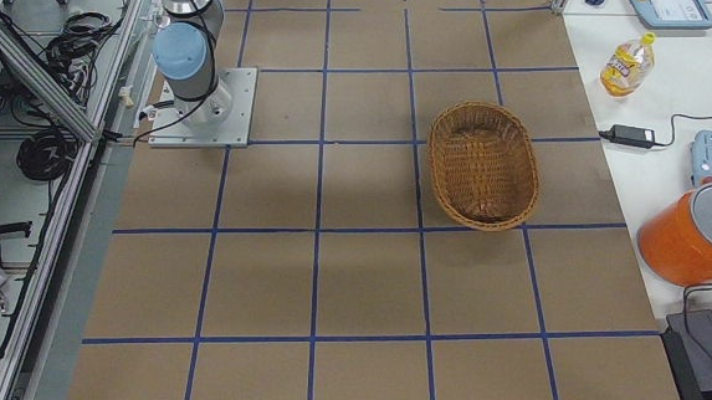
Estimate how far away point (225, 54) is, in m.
1.338
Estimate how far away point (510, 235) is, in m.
1.053
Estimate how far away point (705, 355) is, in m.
0.915
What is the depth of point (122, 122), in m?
2.191
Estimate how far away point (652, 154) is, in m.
1.251
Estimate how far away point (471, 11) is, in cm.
140.8
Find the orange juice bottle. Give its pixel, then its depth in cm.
(629, 62), 125.9 cm
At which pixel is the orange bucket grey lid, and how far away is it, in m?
(707, 232), 0.916 m
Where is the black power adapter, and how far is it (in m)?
(640, 137), 1.255 m
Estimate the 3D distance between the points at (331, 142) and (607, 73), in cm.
82.9
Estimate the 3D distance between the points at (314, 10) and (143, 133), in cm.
62.4
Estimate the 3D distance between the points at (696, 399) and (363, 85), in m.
1.016
